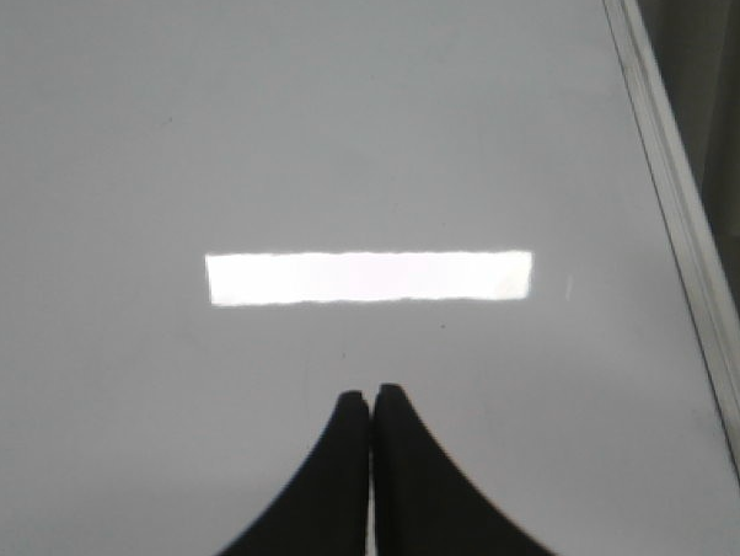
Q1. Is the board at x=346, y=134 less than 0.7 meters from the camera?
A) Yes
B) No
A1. A

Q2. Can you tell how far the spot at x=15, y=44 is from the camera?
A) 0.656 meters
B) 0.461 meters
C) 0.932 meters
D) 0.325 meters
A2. D

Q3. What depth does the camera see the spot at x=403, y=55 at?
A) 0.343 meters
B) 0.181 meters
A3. A

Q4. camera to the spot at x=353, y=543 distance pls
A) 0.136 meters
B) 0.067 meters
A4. B

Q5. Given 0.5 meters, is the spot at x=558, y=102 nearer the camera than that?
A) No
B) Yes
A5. B

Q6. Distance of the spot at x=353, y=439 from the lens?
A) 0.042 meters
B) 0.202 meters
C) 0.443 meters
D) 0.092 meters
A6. D

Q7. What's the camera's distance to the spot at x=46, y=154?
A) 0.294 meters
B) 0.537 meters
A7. A

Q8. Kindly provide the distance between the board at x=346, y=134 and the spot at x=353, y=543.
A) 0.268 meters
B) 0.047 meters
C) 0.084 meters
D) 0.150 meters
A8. A

